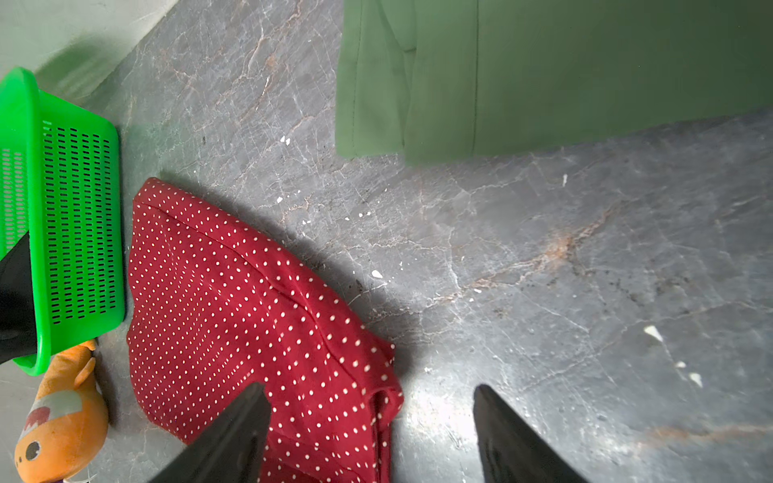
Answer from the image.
gripper advance to level with the red polka-dot skirt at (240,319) - 15 centimeters
lateral correction for the red polka-dot skirt - 14 centimeters left
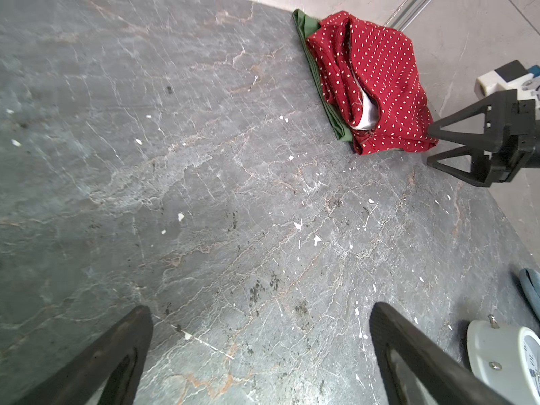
gripper advance to level with the clock - 7 centimeters
lateral correction for the clock - 25 centimeters right
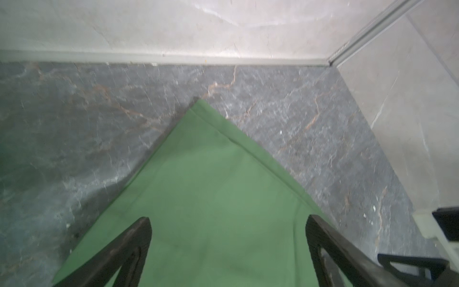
gripper advance to level with the cloth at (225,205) - 11 centimeters
